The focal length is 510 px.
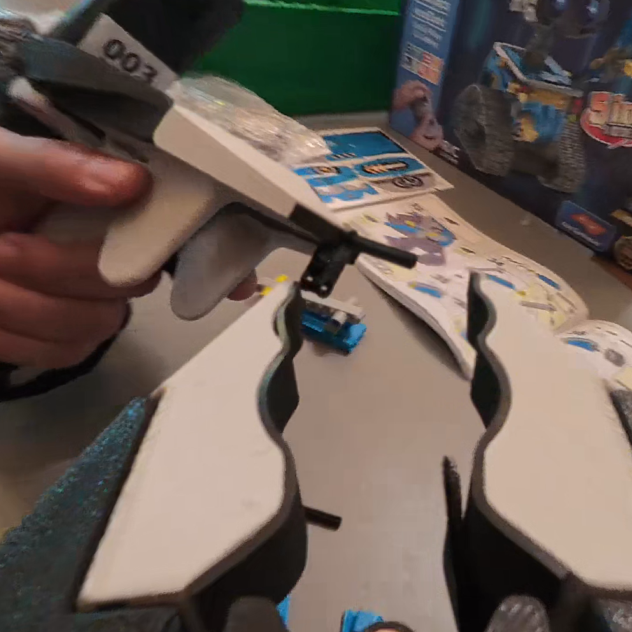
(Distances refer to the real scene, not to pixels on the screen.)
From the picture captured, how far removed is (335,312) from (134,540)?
0.237m

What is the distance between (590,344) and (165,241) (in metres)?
0.274

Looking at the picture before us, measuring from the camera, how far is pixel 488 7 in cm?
42.0

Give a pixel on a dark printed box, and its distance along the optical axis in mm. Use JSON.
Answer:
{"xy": [608, 93], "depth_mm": 369}

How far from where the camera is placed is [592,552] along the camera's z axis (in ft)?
0.197

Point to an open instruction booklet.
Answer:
(546, 313)

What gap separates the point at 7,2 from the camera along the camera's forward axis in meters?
0.650

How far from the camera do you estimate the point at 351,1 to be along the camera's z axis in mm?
671

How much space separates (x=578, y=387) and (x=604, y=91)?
0.382 m

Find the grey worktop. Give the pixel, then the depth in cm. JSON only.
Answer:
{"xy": [376, 517], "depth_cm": 23.0}

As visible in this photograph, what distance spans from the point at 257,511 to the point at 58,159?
0.150 m

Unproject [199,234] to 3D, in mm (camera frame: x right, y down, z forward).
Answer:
(-42, -31, 208)

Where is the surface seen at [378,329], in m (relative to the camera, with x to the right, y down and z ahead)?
(0.042, 0.009, 0.325)

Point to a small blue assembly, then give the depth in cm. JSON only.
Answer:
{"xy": [333, 329], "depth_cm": 29.9}

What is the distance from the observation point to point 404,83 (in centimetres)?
52.6

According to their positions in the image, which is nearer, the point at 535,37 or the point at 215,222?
the point at 215,222

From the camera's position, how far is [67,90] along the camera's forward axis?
0.598 ft

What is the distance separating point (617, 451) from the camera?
7.3cm

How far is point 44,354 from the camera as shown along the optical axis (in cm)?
21.3
